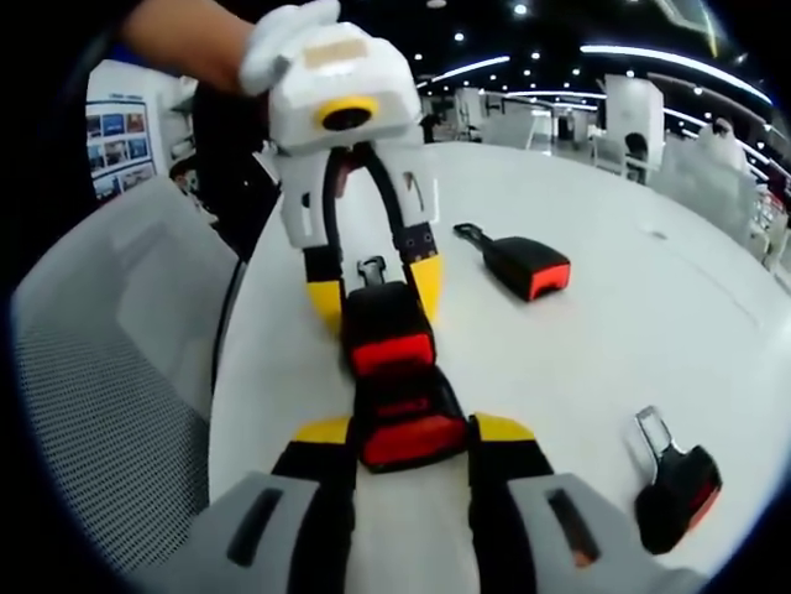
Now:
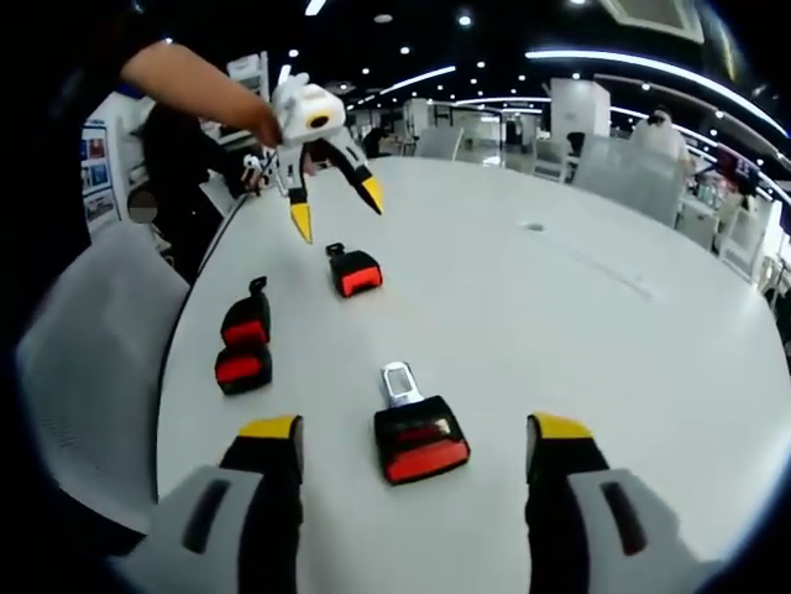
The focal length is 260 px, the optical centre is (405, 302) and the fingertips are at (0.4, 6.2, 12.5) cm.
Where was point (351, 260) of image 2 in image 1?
[531, 253]
